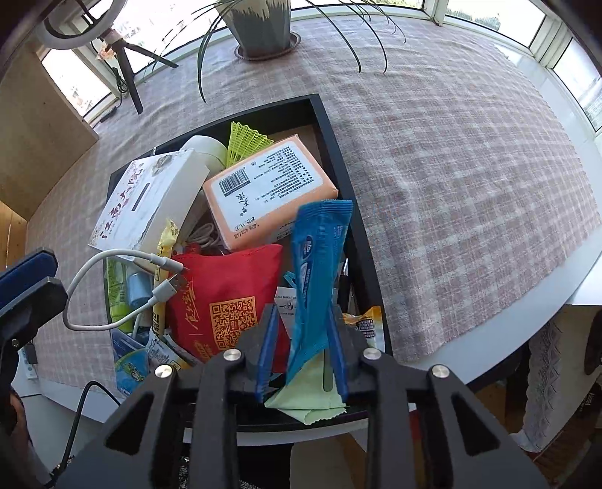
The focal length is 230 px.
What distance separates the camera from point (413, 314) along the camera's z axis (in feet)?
0.72

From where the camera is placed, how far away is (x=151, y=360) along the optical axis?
18.3 centimetres

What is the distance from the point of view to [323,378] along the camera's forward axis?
0.19m

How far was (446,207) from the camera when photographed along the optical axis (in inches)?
9.39

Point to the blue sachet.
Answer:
(320,263)

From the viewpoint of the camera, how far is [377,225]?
9.55 inches

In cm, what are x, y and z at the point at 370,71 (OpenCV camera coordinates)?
(11.6, -30.2, 29.1)

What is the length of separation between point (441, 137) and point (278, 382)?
0.37m

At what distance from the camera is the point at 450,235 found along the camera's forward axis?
0.23 meters

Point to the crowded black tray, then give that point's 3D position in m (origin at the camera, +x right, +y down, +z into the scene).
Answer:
(338,158), at (0.036, -0.091, 0.214)

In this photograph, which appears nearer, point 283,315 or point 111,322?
point 283,315

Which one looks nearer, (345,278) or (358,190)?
(345,278)

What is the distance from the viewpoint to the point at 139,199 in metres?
0.18

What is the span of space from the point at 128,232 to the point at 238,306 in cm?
12.1

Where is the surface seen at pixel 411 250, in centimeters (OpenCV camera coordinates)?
(11.9, 0.0, 23.3)

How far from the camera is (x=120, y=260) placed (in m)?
0.16

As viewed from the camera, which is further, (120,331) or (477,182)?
(477,182)

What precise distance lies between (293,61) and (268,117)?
0.19 m

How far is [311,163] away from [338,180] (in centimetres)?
3.0
